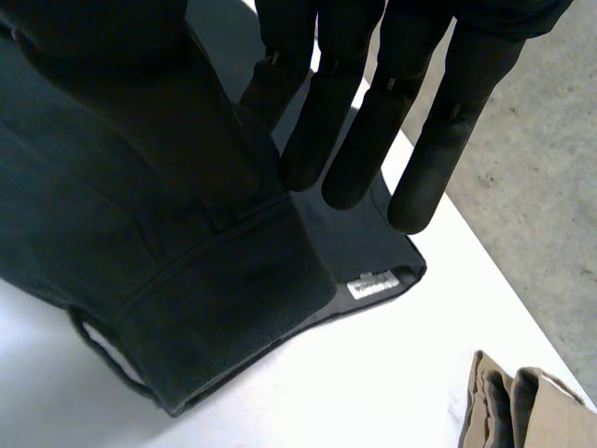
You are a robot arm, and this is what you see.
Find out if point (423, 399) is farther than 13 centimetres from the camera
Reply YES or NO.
YES.
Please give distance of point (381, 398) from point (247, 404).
12.3 centimetres.
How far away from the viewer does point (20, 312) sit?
18.0 centimetres.
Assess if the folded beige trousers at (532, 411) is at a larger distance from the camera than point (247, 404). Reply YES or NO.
YES.
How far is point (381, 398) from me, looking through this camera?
28.8 centimetres.
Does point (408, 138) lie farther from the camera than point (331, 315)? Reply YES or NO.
YES.
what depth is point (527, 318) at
59.8 centimetres.
